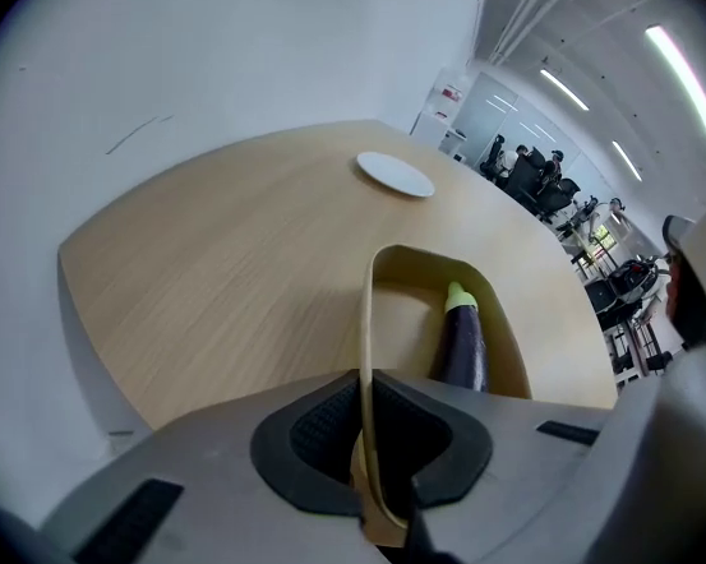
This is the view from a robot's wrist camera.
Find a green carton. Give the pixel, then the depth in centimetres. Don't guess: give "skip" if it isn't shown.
skip
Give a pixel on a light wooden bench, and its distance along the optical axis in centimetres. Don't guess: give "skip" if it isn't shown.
(230, 271), 13.7 cm
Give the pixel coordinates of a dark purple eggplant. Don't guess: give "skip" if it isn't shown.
(461, 347)
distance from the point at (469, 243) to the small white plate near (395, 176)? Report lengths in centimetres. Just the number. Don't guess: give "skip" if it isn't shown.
17.3
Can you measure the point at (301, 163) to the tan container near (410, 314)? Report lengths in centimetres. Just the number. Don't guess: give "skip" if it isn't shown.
26.0
